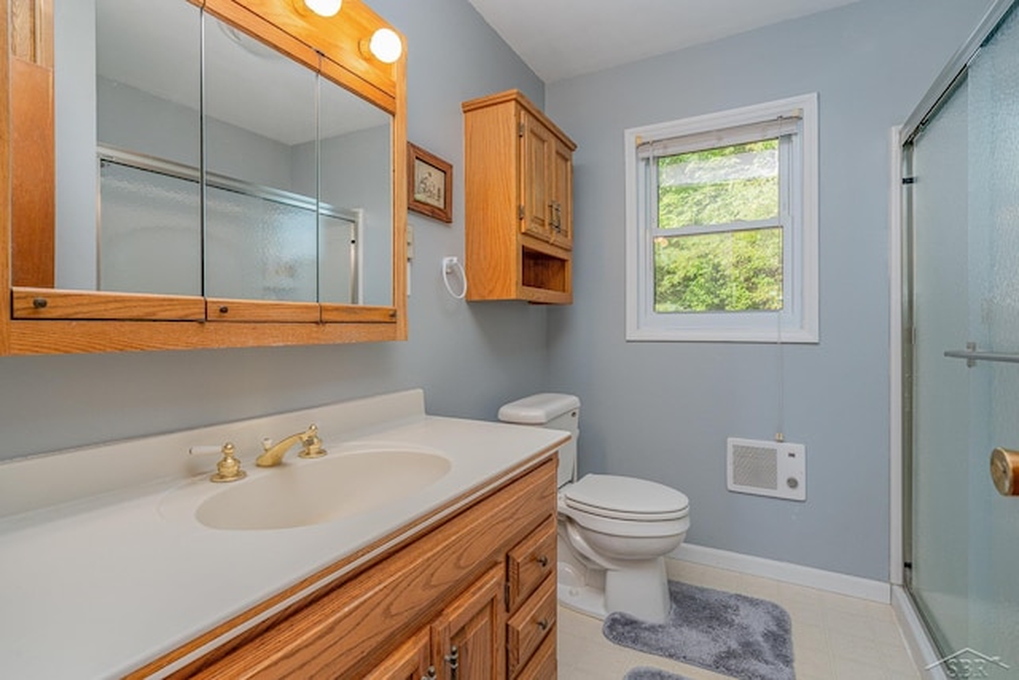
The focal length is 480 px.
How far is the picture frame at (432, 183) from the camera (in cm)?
164.9
